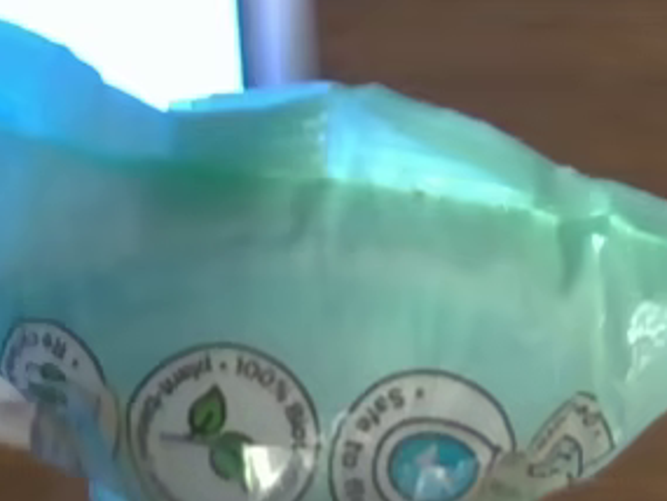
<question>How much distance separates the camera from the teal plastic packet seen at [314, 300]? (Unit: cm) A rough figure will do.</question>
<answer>6 cm</answer>
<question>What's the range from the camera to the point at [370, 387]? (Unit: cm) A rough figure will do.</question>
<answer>6 cm</answer>
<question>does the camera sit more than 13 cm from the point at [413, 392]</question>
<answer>No</answer>
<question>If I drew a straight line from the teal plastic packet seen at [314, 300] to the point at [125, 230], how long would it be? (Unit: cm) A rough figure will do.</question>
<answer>2 cm</answer>
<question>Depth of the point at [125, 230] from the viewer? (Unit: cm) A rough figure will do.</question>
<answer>7 cm</answer>
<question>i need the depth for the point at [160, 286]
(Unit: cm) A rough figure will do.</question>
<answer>6 cm</answer>
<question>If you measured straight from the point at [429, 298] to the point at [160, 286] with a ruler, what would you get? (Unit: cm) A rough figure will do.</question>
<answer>2 cm</answer>
